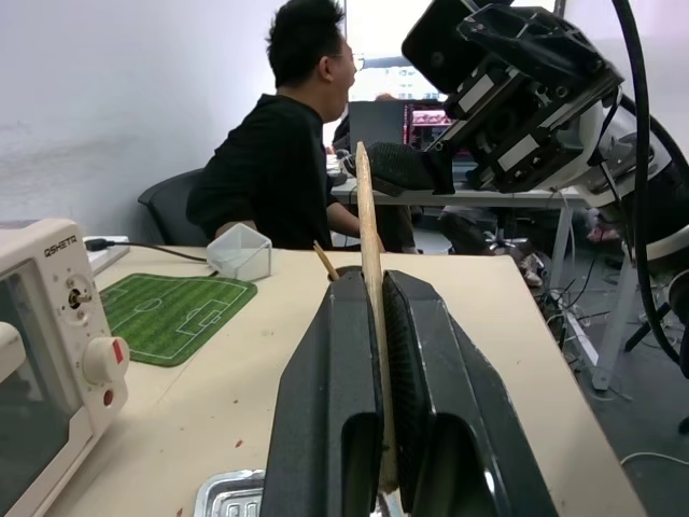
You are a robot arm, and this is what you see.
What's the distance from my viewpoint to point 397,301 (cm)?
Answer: 8.2 cm
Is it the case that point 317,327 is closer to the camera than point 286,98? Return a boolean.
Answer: true
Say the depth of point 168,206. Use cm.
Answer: 100.8 cm
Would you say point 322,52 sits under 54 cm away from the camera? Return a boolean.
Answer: false
